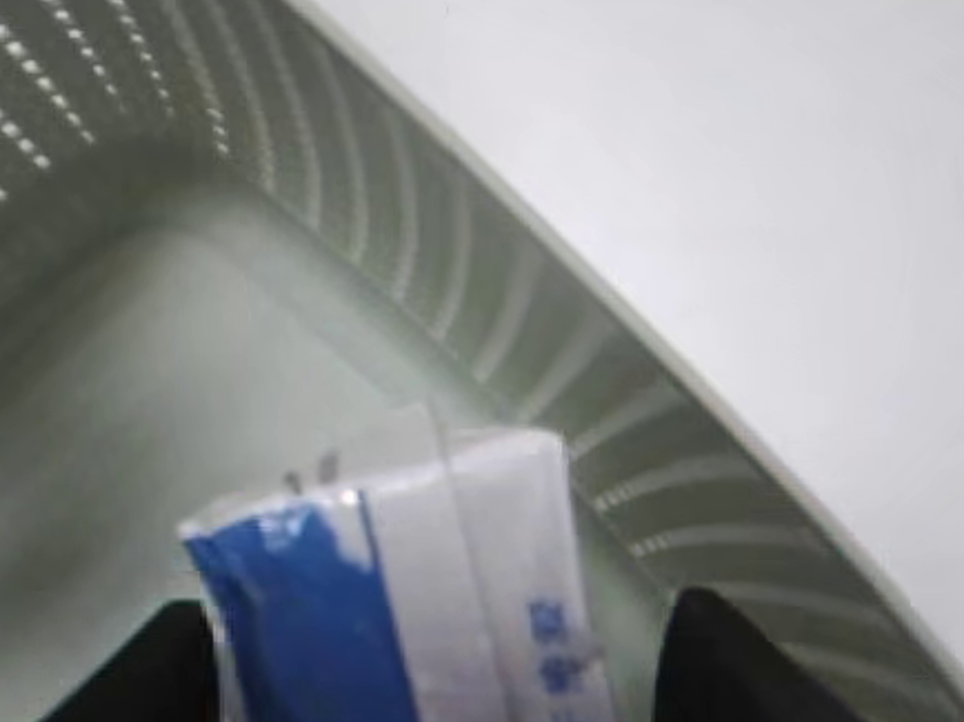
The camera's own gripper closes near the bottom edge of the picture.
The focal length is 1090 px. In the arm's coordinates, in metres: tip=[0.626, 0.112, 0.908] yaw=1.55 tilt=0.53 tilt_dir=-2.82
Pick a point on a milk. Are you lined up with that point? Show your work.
Milk: at (340, 700)
Going straight down, the gripper lands at: (443, 687)
Gap right in the picture ≈ -0.007 m
Gap up in the picture ≈ 0.001 m
Picture right, in the arm's axes = (cos(yaw), sin(yaw)) = (cos(1.55), sin(1.55)) = (0.021, 1.000)
Picture up, in the arm's axes = (-sin(yaw), cos(yaw)) = (-1.000, 0.021)
Move = gap right · picture right + gap up · picture up = -0.007 · (0.021, 1.000) + 0.001 · (-1.000, 0.021) = (-0.001, -0.007) m
Target = tip + move = (0.626, 0.112) + (-0.001, -0.007) = (0.625, 0.105) m
Length of the move = √((-0.001)² + (-0.007)²) = 0.007 m
Lined up (within 0.02 m)? 0.007 < 0.02, so yes
